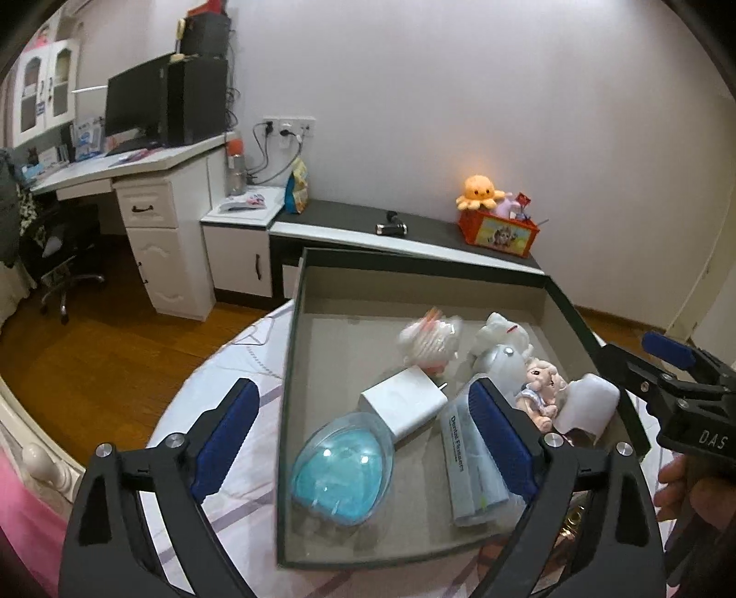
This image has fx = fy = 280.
camera range to point (174, 104) (inches) = 26.9
point (168, 264) z distance from camera (inches) = 36.3
farther from camera (point (342, 255) vs point (264, 216)) = point (264, 216)
d(point (393, 262), point (342, 255)) (inches) = 1.9
point (537, 275) range from camera (inches) = 11.0
depth reading for point (393, 262) (inches) = 10.1
